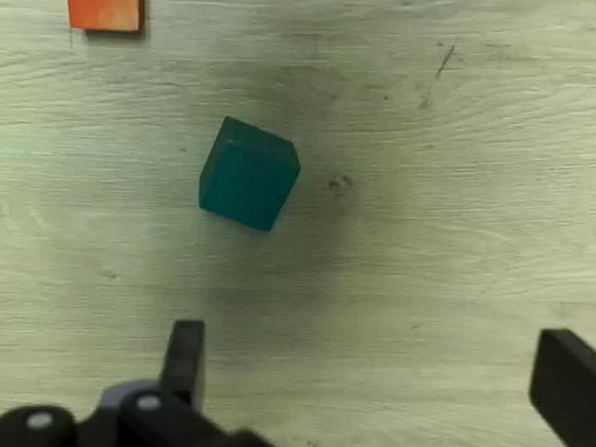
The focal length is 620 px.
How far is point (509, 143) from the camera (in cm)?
43.2
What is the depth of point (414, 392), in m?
0.550
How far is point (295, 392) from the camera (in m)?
0.543
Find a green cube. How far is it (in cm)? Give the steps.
Location: (249, 173)
Endpoints: (231, 219), (266, 132)
Apparent span = √((266 - 231)² + (219 - 132)²) = 94 px
Physical span ≈ 6.3 cm
Distance from the camera = focal length · physical span / apparent span = 620 · 6.3 / 94 = 41.6 cm
